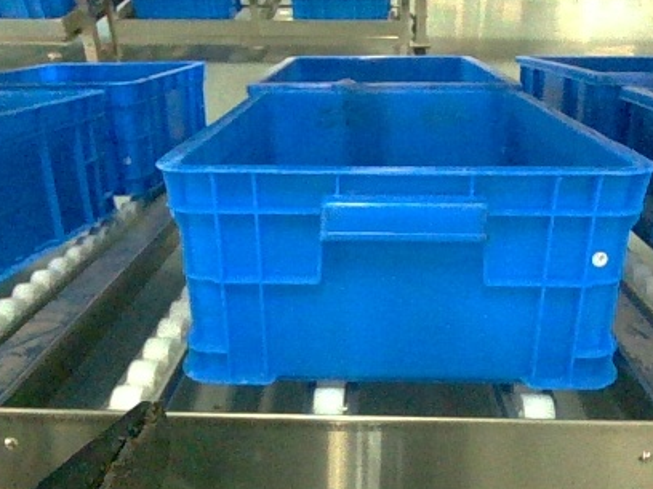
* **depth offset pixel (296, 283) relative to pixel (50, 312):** -11.2 cm
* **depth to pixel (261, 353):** 44.6 cm
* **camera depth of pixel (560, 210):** 39.6 cm
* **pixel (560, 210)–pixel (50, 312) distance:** 40.7 cm
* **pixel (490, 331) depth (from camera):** 43.2 cm
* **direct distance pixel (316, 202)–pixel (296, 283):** 5.7 cm
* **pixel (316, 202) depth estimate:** 40.3 cm
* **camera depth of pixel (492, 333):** 43.2 cm
